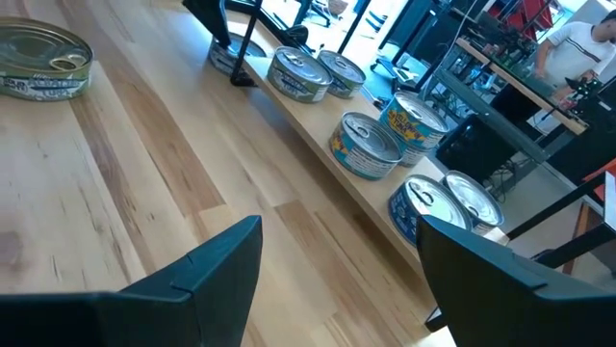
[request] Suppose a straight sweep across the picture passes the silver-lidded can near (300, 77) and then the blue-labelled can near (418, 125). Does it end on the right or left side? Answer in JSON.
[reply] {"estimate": "right"}
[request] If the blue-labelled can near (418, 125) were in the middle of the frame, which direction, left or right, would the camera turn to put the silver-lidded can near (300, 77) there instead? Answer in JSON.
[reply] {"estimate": "left"}
